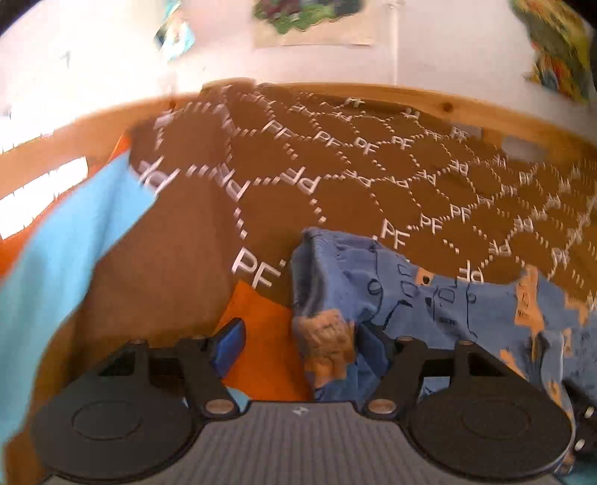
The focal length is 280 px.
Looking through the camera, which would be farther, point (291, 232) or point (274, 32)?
point (274, 32)

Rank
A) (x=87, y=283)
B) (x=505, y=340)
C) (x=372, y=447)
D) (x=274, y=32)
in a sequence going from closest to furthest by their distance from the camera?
(x=372, y=447), (x=87, y=283), (x=505, y=340), (x=274, y=32)

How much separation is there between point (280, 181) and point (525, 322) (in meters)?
0.27

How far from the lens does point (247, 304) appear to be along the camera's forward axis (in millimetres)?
167

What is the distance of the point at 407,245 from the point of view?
10.20 inches

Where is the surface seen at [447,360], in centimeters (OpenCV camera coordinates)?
(5.0, 3.5, 8.0)

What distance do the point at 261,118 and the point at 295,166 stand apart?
8.3 centimetres

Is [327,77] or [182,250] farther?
[327,77]

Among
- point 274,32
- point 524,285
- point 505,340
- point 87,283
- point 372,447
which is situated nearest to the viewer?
point 372,447

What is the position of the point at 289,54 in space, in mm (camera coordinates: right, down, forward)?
(-26, -433, 475)

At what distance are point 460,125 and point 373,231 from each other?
37.2 centimetres

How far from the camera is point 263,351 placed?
0.15 m

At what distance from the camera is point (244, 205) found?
0.686 feet

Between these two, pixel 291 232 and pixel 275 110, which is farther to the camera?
pixel 275 110

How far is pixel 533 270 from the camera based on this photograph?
8.68 inches

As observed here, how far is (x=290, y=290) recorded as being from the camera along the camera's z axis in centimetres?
18.8

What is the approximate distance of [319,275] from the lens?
6.31 inches

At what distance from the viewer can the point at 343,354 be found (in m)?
0.14

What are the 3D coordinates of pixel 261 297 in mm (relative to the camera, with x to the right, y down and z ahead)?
(-26, 26, 175)

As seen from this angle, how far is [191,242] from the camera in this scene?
0.527 ft

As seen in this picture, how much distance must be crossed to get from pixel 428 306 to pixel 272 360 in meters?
0.14

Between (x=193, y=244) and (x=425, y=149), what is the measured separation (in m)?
0.38
